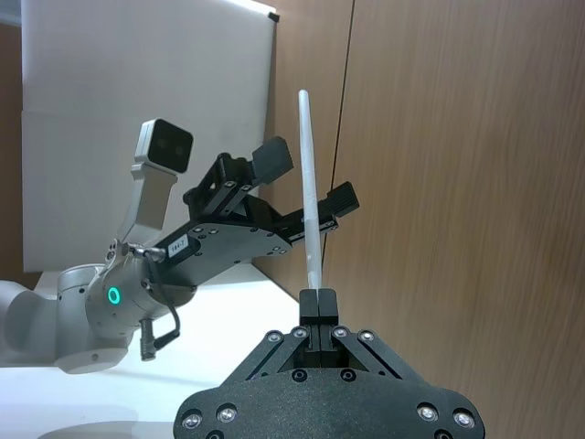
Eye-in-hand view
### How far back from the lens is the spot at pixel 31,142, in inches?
approx. 27 inches

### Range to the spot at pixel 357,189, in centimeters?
approx. 58 centimeters

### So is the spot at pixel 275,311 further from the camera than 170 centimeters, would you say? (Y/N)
N

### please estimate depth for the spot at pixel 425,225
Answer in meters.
approx. 0.46 meters

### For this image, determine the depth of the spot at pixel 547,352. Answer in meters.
approx. 0.33 meters

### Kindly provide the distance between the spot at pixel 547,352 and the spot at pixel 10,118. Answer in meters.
approx. 0.90 meters

